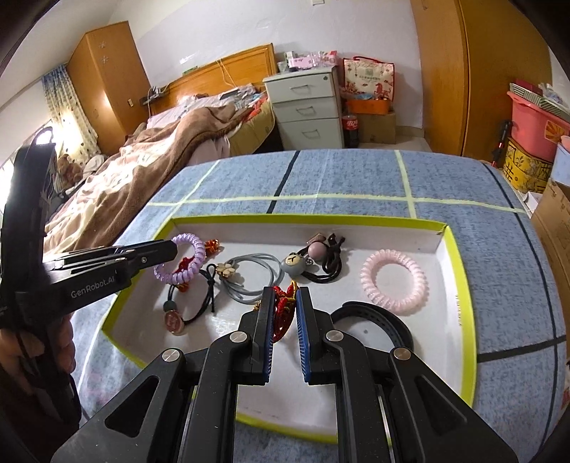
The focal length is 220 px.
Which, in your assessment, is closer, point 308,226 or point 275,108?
point 308,226

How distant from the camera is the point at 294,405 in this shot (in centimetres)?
10.7

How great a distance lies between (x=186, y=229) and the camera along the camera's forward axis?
230 mm

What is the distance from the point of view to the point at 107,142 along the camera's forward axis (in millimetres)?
1662

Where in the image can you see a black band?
(374, 317)

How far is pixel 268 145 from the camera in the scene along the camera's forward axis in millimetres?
1234

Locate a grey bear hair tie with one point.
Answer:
(294, 265)

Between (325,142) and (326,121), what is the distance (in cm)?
13.9

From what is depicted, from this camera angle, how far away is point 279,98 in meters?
1.07

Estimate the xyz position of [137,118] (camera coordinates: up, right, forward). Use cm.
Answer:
(121.4, -146.8, 159.7)

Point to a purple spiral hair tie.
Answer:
[198, 258]

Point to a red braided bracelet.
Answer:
(283,308)

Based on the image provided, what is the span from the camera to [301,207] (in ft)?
0.77

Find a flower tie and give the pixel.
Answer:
(226, 271)

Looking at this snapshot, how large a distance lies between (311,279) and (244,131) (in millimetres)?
1014

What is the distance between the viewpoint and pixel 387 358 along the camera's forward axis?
64mm

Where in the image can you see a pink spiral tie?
[392, 281]

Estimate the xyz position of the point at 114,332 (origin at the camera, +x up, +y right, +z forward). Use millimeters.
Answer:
(-87, -158, 146)

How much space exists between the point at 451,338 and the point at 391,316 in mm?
50

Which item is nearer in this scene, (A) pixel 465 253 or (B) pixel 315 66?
(A) pixel 465 253

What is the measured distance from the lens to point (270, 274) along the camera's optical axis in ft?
0.59

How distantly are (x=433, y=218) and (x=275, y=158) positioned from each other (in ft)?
0.80
